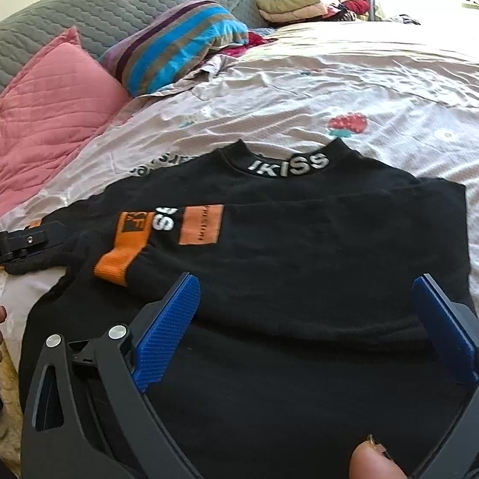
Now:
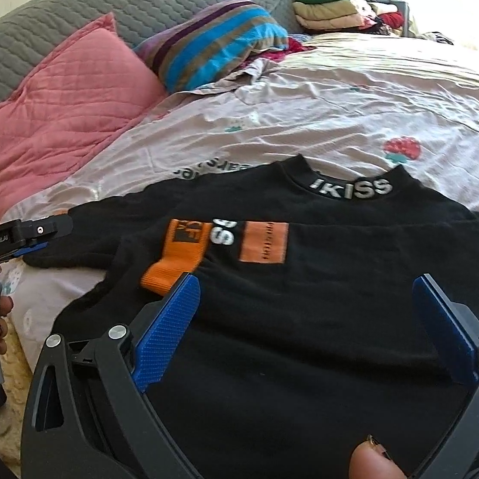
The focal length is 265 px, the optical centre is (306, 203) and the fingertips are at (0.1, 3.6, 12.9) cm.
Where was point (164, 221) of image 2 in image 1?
[117, 215]
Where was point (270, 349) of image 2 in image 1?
[198, 324]
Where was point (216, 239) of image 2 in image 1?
[158, 225]
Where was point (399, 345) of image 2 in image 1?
[328, 319]
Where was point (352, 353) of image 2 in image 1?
[284, 328]
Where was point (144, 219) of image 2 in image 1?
[102, 216]
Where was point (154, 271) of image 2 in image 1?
[105, 260]
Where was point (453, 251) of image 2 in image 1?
[392, 218]
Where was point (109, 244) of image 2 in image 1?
[72, 242]
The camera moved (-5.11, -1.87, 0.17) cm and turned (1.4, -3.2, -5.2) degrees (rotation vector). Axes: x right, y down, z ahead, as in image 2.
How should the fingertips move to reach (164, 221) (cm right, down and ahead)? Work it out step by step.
Same point in image 1: (117, 215)
Lens distortion: too large to triangulate
Depth ≈ 26.9 cm
Right of the camera ≈ -16.1 cm
Down from the camera ≈ 2.0 cm
From the fingertips = (right, down, depth) - fingertips = (-16.1, 2.0, 26.9) - (0.1, 3.6, 12.9) = (-16.2, -1.6, 14.0) cm
Is that point where the fingertips would close? no
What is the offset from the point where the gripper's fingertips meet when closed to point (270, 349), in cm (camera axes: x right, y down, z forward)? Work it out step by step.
Same point in image 1: (198, 324)
Lens distortion: too large to triangulate
Depth ≈ 16.5 cm
Right of the camera ≈ -2.5 cm
Down from the camera ≈ 10.2 cm
From the fingertips = (right, down, depth) - fingertips = (-2.5, 10.2, 16.5) - (0.1, 3.6, 12.9) = (-2.6, 6.6, 3.6) cm
Is that point where the fingertips would close? no
